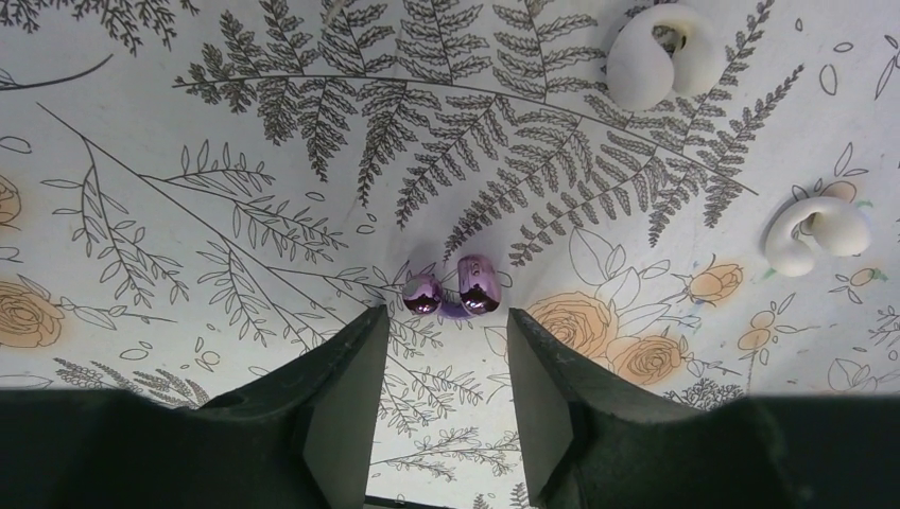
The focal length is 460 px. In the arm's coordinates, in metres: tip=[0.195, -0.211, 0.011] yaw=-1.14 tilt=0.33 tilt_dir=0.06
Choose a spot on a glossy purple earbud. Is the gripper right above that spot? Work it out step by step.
Glossy purple earbud: at (479, 285)
Where the gripper would land: (444, 311)
Error right in the image ≈ 0.010 m
Error up in the image ≈ 0.016 m
Image right, in the arm's axes = (cos(yaw), sin(yaw)) = (cos(-1.14), sin(-1.14)) = (0.418, -0.909)
Image up, in the arm's axes = (-sin(yaw), cos(yaw)) = (0.909, 0.418)
Move = error right × image right + error up × image up = 0.010 × (0.418, -0.909) + 0.016 × (0.909, 0.418) = (0.019, -0.002) m
Target = tip + move = (0.195, -0.211) + (0.019, -0.002) = (0.214, -0.213) m
Distance to move = √(0.019² + (-0.002)²) = 0.019 m
Lined up (within 0.02 m)? 0.019 < 0.02, so yes
